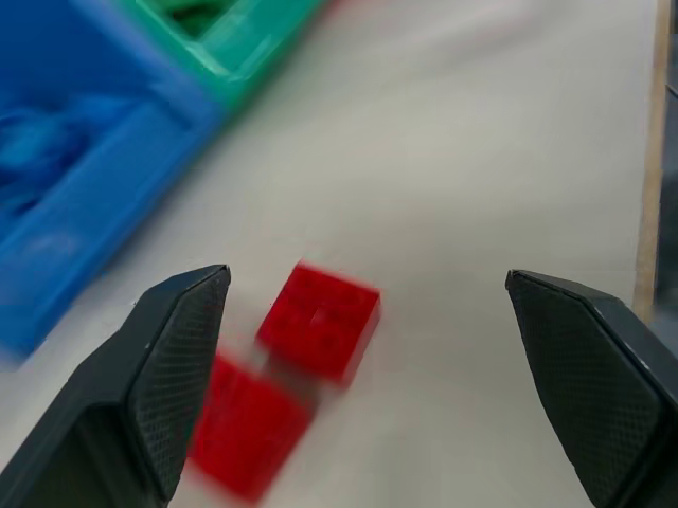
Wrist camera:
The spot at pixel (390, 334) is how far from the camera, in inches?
About 5.9 in.
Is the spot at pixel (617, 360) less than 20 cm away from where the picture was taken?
Yep.
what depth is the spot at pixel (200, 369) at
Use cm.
About 8.0 cm.
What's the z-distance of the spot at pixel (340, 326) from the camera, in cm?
About 14.4 cm.
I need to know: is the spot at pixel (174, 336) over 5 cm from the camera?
Yep.
